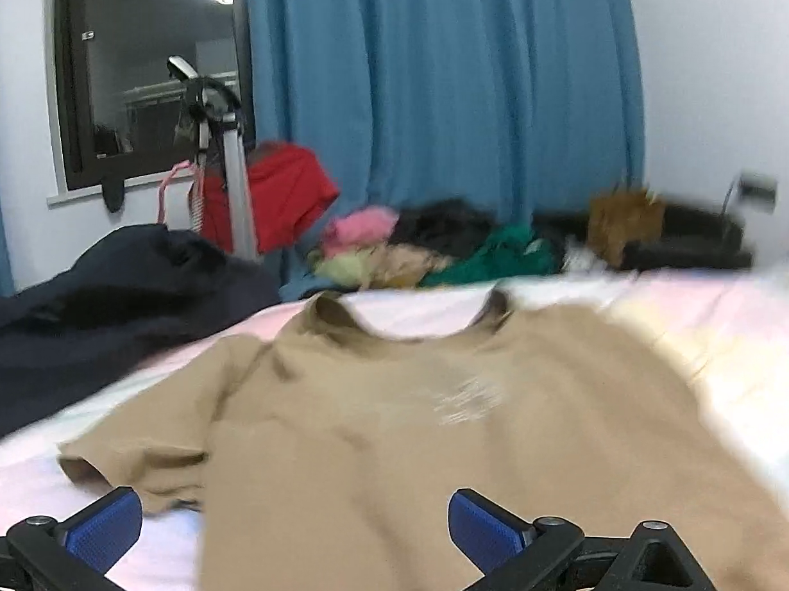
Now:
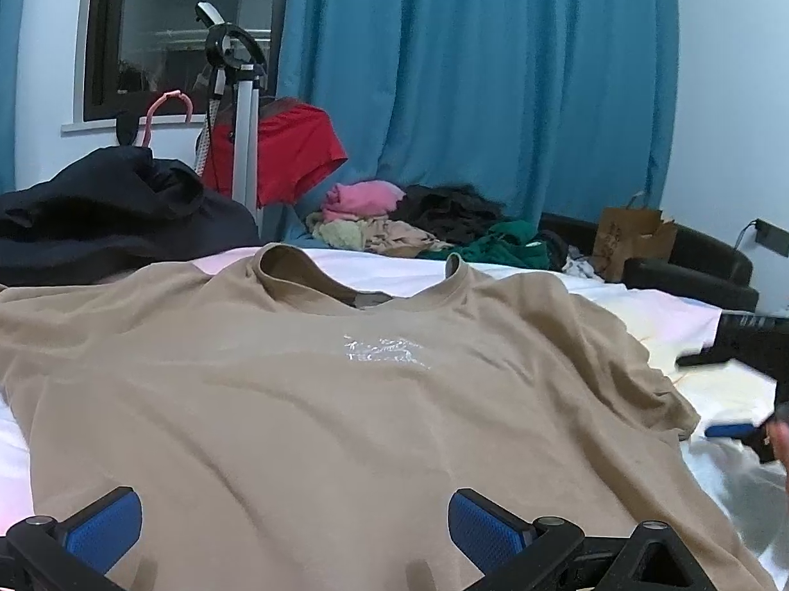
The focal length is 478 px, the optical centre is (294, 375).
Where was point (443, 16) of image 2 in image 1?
[405, 33]
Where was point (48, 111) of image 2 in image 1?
[31, 185]
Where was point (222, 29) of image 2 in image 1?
[198, 83]
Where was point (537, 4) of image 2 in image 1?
[492, 4]
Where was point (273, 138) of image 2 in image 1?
[263, 184]
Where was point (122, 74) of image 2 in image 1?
[96, 137]
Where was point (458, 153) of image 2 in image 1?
[443, 167]
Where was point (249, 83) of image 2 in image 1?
[233, 133]
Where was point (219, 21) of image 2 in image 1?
[192, 74]
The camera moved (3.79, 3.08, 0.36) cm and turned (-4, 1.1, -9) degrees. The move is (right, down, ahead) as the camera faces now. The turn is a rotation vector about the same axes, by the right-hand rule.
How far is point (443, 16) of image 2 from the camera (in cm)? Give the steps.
In image 1: (405, 33)
Lens distortion: too large to triangulate
Depth ≈ 125.2 cm
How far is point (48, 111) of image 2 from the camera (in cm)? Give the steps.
In image 1: (31, 185)
Lens distortion: too large to triangulate
Depth ≈ 142.9 cm
